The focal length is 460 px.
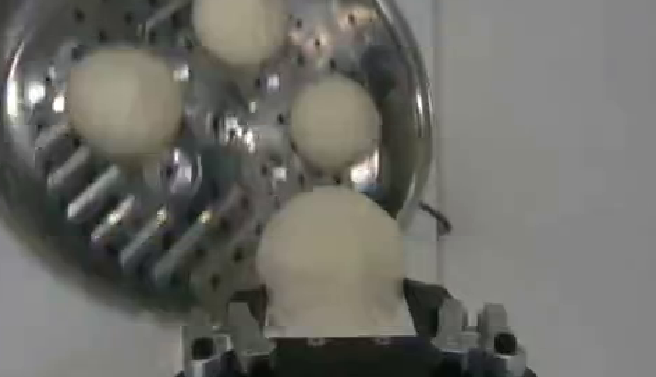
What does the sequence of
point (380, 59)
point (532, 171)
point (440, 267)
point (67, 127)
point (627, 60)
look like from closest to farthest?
1. point (67, 127)
2. point (380, 59)
3. point (440, 267)
4. point (532, 171)
5. point (627, 60)

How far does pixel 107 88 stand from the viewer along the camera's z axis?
27.6 cm

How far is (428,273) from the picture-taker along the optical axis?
0.545 meters

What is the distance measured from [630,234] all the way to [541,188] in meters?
0.164

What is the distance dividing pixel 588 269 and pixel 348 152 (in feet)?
1.540

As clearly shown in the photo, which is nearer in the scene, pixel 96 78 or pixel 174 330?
pixel 96 78

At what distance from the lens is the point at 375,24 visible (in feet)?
1.183

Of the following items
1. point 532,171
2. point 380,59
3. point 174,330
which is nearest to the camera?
point 380,59

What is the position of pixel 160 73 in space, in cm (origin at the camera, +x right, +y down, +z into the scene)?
(-11.2, -7.7, 29.9)

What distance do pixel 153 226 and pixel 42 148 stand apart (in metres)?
0.090

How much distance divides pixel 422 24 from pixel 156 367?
1.778ft

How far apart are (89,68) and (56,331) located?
256 millimetres

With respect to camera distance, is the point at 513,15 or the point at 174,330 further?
the point at 513,15

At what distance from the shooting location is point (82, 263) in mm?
288

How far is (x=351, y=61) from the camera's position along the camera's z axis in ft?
1.281

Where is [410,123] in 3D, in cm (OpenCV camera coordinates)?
(6.1, -4.9, 34.0)

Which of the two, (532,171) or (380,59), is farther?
(532,171)

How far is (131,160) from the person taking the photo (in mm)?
312

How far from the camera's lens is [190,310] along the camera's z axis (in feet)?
1.011

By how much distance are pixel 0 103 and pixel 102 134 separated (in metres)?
0.073

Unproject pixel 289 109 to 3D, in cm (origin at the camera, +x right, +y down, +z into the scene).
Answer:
(-3.2, -6.4, 36.9)

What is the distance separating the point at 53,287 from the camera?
16.01 inches

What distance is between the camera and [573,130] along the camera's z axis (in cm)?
68.0
